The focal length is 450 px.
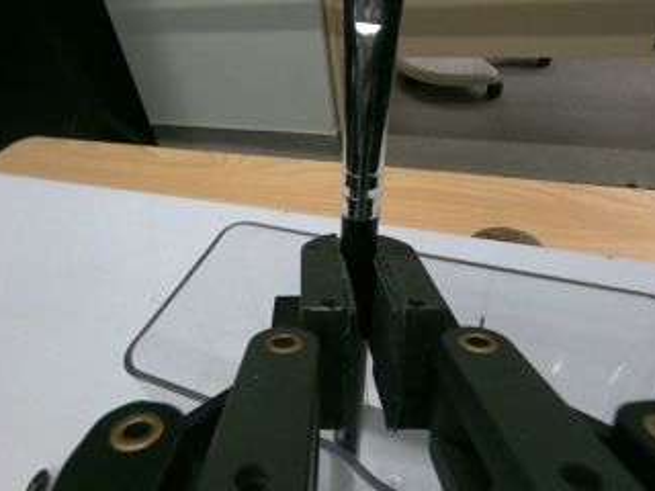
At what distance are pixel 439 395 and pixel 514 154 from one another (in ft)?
4.77

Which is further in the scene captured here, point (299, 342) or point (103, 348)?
point (103, 348)

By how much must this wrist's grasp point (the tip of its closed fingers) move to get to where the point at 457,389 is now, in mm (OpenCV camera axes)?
(14, 13, -47)

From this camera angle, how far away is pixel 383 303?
0.288ft

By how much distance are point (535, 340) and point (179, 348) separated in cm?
10.5

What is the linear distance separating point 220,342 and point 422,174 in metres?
0.26

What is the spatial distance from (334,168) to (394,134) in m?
1.24

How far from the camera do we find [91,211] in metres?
0.35

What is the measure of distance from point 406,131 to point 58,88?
108.4 centimetres

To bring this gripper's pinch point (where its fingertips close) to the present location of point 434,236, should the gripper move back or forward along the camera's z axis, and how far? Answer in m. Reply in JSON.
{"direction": "forward", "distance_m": 0.169}

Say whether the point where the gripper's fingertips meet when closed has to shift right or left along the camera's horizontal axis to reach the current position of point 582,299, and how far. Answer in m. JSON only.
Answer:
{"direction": "right", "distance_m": 0.062}

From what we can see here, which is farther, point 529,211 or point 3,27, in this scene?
point 3,27

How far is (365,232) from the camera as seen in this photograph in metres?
0.10

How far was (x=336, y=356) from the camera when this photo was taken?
0.260 feet

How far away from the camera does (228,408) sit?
57 millimetres

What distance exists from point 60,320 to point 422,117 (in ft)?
5.00

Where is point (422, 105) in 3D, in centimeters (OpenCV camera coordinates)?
(35.7, -52.8, 168.1)

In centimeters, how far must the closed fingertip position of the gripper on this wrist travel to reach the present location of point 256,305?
5.5

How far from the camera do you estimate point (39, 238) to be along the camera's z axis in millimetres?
331

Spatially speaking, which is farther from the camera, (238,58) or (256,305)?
(238,58)

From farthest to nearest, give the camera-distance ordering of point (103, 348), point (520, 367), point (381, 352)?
point (103, 348) > point (381, 352) > point (520, 367)

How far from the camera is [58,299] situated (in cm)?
27.9

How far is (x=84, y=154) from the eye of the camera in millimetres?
464

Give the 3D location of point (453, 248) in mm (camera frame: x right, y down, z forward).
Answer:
(76, 2, 272)

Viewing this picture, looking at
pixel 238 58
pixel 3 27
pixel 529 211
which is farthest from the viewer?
pixel 238 58

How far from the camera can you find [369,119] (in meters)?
0.08

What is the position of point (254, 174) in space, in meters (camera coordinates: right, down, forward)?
(-0.064, -0.062, 0.391)
